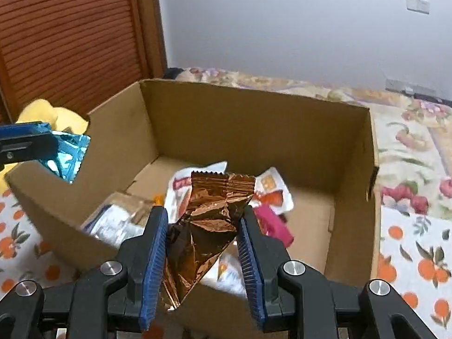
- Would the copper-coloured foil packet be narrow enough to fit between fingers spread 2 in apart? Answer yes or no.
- Yes
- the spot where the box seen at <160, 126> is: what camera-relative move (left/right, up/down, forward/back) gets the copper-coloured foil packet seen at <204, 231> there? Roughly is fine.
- Left 2 in / up 2 in / forward 12 in
